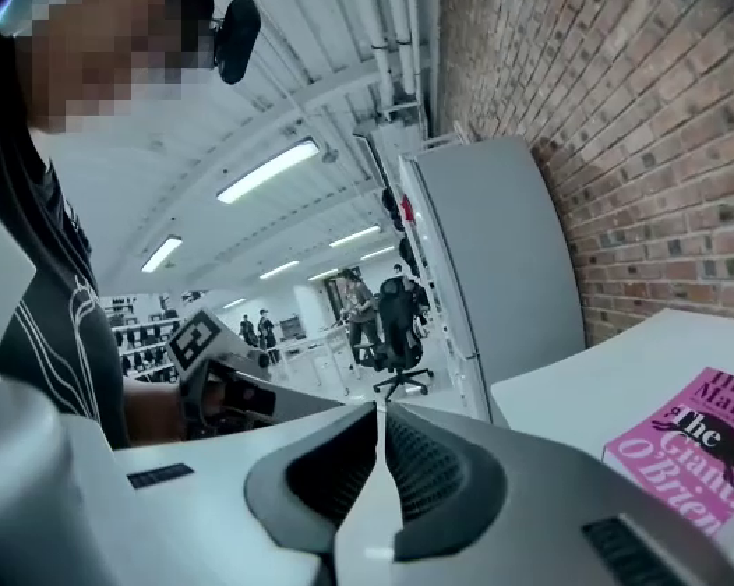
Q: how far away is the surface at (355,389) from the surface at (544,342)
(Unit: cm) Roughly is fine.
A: 232 cm or so.
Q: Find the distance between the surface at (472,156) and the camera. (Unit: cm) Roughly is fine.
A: 74 cm, roughly.
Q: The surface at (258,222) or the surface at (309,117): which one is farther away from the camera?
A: The surface at (258,222).
